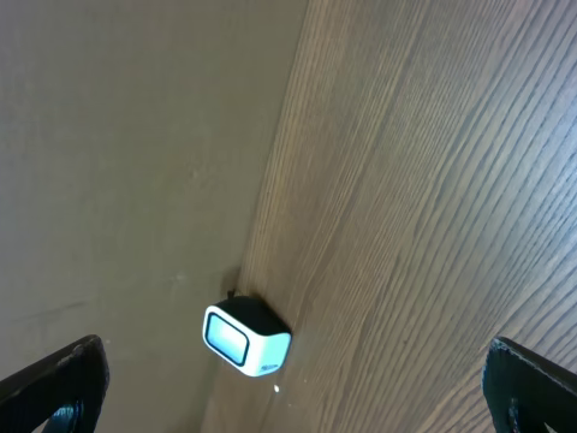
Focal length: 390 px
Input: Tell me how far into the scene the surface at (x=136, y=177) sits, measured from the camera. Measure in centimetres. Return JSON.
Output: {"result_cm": 49.1}
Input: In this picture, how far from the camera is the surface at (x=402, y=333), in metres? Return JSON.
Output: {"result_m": 0.443}
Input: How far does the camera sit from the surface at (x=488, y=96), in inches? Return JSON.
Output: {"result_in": 13.1}
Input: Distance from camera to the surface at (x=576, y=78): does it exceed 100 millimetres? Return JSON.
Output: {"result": true}
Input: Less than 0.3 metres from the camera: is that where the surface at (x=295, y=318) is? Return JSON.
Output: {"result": false}
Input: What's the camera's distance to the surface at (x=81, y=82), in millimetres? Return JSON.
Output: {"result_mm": 394}
